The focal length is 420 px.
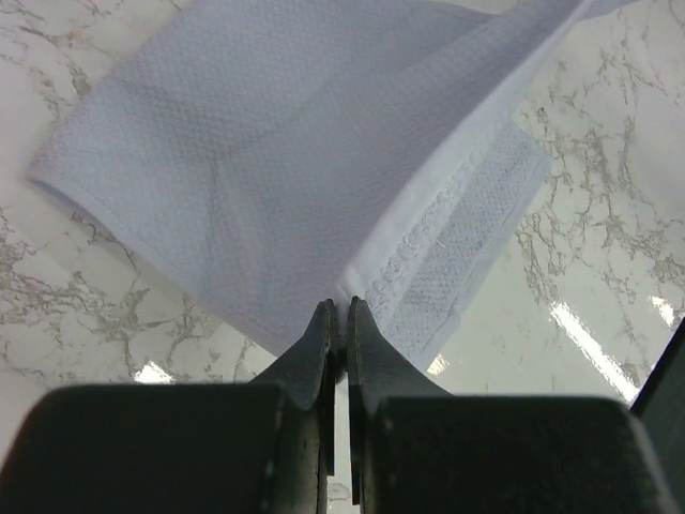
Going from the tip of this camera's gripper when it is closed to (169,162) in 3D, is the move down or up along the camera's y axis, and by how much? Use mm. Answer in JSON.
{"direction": "up", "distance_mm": 71}

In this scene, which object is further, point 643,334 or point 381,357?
point 643,334

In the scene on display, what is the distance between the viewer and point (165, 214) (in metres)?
0.22

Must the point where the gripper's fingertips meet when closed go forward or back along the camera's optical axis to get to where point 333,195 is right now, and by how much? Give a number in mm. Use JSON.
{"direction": "forward", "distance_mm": 67}

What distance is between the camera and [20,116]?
0.704ft

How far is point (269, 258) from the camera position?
0.719 ft

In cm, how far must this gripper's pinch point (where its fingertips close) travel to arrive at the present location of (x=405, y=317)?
13.8

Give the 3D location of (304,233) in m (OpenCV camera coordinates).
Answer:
(-0.023, -0.013, 0.216)

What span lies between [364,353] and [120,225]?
0.18 meters

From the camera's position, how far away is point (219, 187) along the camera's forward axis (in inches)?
9.17

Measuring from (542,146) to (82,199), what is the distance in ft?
1.03

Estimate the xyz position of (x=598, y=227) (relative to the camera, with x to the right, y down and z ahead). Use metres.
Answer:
(0.206, -0.026, 0.342)

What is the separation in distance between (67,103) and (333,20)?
0.531 ft

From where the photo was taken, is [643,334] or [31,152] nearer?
[31,152]

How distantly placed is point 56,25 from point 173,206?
0.12 metres

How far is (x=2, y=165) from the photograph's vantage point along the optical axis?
0.21 metres

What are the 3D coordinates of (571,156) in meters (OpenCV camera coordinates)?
(0.179, -0.082, 0.336)

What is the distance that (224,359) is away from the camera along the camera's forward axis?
0.24 metres

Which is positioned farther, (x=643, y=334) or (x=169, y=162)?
(x=643, y=334)

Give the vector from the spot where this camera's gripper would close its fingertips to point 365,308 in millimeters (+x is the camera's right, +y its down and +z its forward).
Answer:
(7, -2, -8)

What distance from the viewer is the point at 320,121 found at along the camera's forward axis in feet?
0.80

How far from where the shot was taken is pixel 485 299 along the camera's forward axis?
0.30m

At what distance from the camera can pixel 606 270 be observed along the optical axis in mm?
343

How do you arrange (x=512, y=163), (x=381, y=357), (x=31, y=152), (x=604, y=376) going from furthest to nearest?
(x=604, y=376), (x=512, y=163), (x=31, y=152), (x=381, y=357)

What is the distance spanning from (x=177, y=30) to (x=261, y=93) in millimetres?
58

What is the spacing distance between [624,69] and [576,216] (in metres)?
0.14

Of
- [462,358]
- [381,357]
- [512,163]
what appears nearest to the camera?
[381,357]
